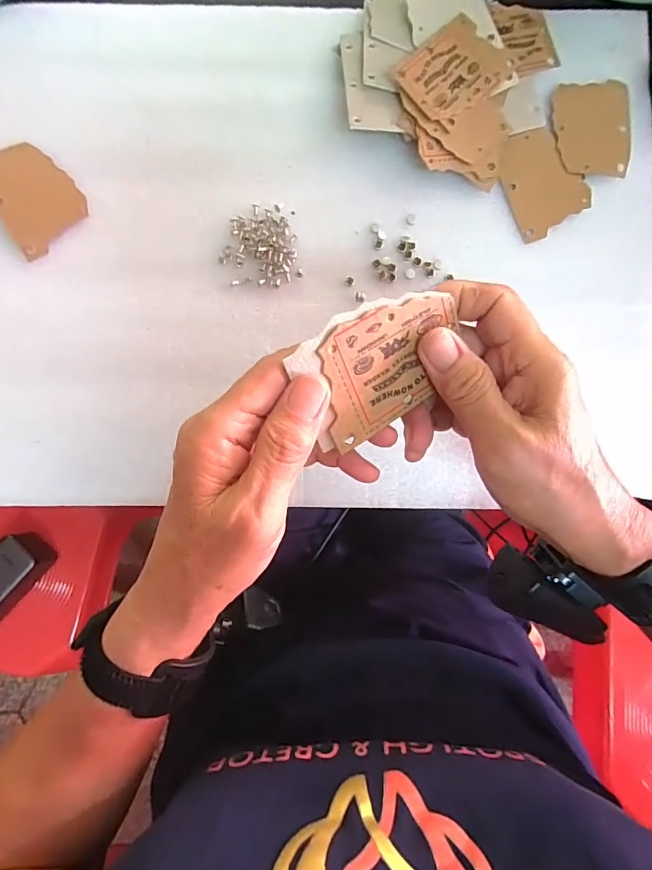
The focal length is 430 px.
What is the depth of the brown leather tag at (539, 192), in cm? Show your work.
Edge pixels: (506, 139), (562, 222)
True span ≈ 7.2 cm
Span in pixels = √((562 - 506)² + (222 - 139)²) = 100 px
Distance from the camera = focal length · true span / span in pixels = 430 · 7.2 / 100 = 31.0 cm
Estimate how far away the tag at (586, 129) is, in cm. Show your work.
Edge pixels: (590, 83), (590, 176)
True span ≈ 6.8 cm
Span in pixels = 176 - 83 = 93 px
Distance from the camera = focal length · true span / span in pixels = 430 · 6.8 / 93 = 31.4 cm
